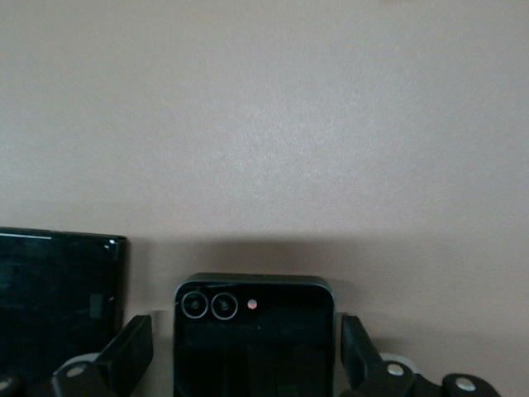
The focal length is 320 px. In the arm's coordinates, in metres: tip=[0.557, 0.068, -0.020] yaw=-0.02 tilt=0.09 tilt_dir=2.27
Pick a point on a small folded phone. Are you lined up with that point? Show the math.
Small folded phone: pixel (254, 335)
Where the gripper would land: (247, 323)
Offset right in the picture ≈ 0.007 m
Offset up in the picture ≈ 0.006 m, ignoring height (the point only appears below the landing spot because of the viewpoint)
Picture right, in the arm's axes = (cos(yaw), sin(yaw)) = (cos(-0.02), sin(-0.02)) = (1.000, -0.020)
Picture up, in the arm's axes = (-sin(yaw), cos(yaw)) = (0.020, 1.000)
Move = offset right · picture right + offset up · picture up = 0.007 · (1.000, -0.020) + 0.006 · (0.020, 1.000) = (0.007, 0.006) m
Target = tip + move = (0.557, 0.068) + (0.007, 0.006) = (0.564, 0.074) m
Length of the move = √(0.007² + 0.006²) = 0.009 m
Lined up (within 0.02 m)? 0.009 < 0.02, so yes
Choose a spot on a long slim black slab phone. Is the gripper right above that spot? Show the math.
Long slim black slab phone: pixel (58, 302)
Where the gripper would land: (247, 323)
Offset right in the picture ≈ -0.086 m
Offset up in the picture ≈ 0.017 m
Picture right, in the arm's axes = (cos(yaw), sin(yaw)) = (cos(-0.02), sin(-0.02)) = (1.000, -0.020)
Picture up, in the arm's axes = (-sin(yaw), cos(yaw)) = (0.020, 1.000)
Move = offset right · picture right + offset up · picture up = -0.086 · (1.000, -0.020) + 0.017 · (0.020, 1.000) = (-0.086, 0.019) m
Target = tip + move = (0.557, 0.068) + (-0.086, 0.019) = (0.471, 0.087) m
Length of the move = √((-0.086)² + 0.019²) = 0.088 m
Lined up (within 0.02 m)? 0.088 ≥ 0.02, so no
